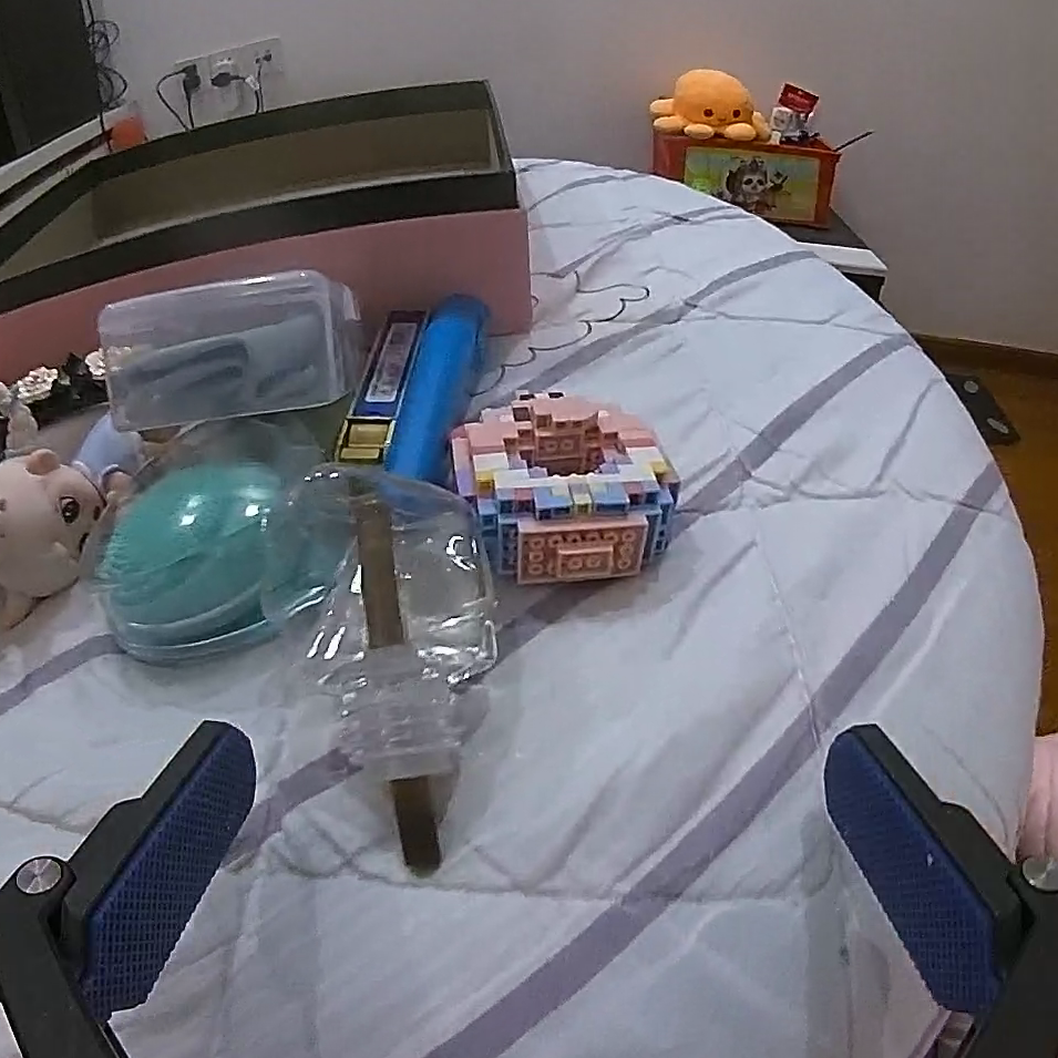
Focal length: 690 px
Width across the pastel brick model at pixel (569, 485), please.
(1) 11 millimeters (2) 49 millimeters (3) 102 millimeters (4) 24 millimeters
2

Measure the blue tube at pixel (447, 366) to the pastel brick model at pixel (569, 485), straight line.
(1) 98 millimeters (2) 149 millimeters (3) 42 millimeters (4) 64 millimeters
4

